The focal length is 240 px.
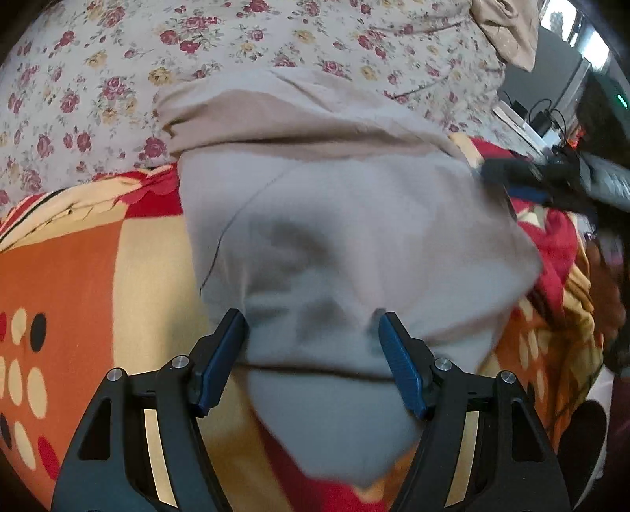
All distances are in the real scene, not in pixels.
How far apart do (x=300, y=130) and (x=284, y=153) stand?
19mm

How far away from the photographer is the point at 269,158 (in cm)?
13.9

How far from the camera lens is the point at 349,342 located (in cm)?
10.4

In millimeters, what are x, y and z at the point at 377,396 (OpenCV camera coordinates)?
(29, 61, 93)

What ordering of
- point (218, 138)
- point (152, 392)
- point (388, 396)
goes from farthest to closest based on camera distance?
1. point (218, 138)
2. point (388, 396)
3. point (152, 392)

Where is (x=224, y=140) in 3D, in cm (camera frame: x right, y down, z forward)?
(-5.9, -8.0, 14.2)

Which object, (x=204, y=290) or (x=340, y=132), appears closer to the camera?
(x=204, y=290)

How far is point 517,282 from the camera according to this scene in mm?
124

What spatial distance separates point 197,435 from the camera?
0.047 meters

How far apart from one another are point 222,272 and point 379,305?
81 millimetres

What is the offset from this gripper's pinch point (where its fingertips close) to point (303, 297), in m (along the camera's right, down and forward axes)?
(-0.004, -0.017, -0.019)

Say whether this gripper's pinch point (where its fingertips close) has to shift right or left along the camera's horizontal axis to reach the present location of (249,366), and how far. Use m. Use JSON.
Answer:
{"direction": "left", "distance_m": 0.030}

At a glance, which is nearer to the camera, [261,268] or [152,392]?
[152,392]

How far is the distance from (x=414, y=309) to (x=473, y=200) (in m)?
0.090

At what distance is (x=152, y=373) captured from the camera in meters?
0.068

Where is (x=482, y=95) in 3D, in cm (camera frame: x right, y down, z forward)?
(39.2, -37.7, 35.7)

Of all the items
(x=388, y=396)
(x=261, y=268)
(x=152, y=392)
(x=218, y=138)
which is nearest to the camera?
(x=152, y=392)

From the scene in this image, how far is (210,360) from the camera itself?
75 mm

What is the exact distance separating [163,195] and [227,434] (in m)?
0.212

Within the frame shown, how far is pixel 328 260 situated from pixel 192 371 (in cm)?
7.8

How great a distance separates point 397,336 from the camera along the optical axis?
8.9 centimetres

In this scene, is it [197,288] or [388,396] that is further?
[197,288]

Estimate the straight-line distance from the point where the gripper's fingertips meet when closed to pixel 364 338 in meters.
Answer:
0.035

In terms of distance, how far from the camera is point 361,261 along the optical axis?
0.381ft

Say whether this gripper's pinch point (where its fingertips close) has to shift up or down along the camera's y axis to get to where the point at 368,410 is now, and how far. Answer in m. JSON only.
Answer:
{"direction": "down", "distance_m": 0.032}

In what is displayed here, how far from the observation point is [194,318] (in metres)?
0.126

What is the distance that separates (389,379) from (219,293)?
0.094 meters
